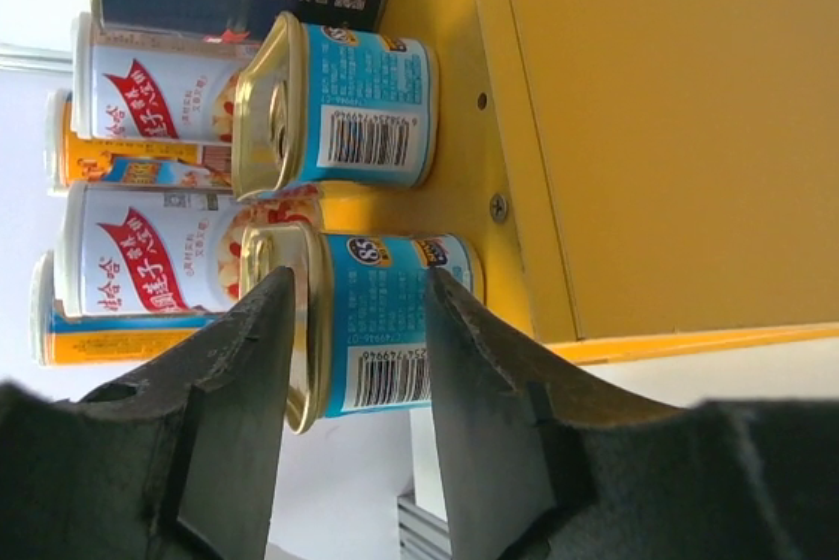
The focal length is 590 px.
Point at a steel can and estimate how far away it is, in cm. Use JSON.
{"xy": [359, 353], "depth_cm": 15.1}
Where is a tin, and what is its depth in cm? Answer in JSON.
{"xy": [60, 341], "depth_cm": 32.7}
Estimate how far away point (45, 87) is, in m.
0.911
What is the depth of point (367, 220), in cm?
24.0
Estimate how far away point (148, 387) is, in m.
0.075
